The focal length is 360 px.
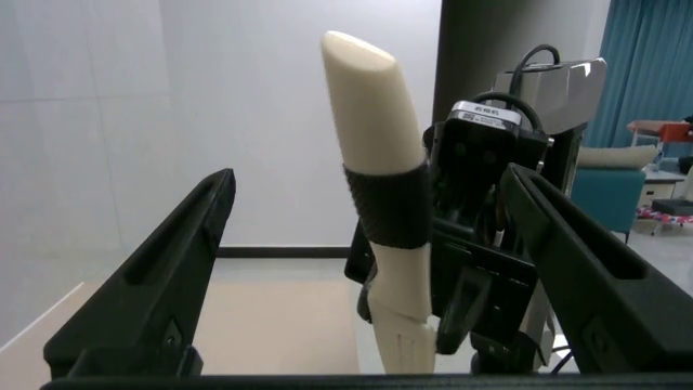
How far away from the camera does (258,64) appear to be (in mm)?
1679

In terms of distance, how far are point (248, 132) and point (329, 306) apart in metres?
1.273

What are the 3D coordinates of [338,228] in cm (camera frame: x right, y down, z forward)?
(-4.3, 16.1, 208.4)

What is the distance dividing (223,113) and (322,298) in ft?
4.190

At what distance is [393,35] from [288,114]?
2.046ft

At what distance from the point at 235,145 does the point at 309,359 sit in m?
1.405

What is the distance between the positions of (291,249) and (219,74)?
3.265ft

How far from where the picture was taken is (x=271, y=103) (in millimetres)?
1750

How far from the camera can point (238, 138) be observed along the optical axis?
1.779 m

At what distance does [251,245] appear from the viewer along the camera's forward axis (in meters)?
1.976

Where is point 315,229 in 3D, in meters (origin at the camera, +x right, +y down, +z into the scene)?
(-0.173, 0.165, 2.050)

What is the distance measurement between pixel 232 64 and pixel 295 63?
0.292 m

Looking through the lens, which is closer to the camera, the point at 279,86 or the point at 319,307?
the point at 319,307

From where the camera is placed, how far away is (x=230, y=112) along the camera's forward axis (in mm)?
1728

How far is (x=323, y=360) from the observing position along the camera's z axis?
1.930ft

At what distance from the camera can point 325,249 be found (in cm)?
205.4

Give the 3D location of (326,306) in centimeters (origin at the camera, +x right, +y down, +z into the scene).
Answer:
(-4.0, 21.6, 72.8)

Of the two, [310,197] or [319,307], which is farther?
[310,197]

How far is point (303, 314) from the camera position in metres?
0.698

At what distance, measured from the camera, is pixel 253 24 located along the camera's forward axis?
5.270ft
